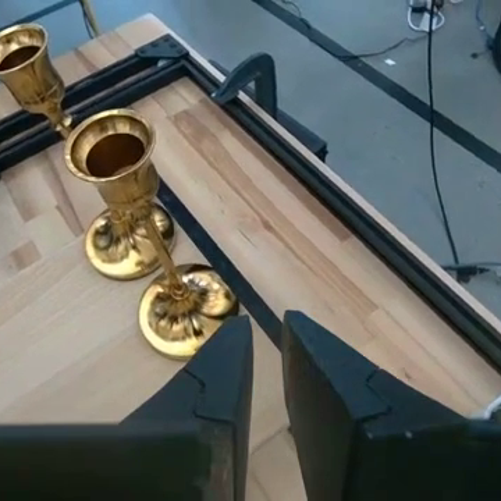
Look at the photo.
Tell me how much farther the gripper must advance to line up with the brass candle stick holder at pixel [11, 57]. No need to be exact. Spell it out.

One hundred twenty-five millimetres

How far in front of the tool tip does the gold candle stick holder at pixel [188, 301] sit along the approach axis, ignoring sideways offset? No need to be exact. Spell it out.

One hundred fifty-six millimetres

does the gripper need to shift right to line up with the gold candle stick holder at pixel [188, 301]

No

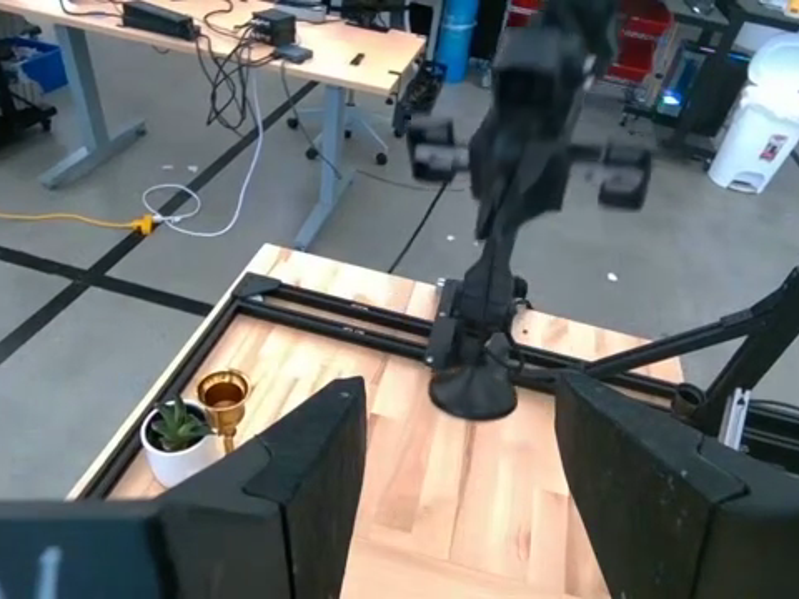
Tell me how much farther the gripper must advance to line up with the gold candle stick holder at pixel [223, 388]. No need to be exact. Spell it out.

One hundred ninety-seven millimetres

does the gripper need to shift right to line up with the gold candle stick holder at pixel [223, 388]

No

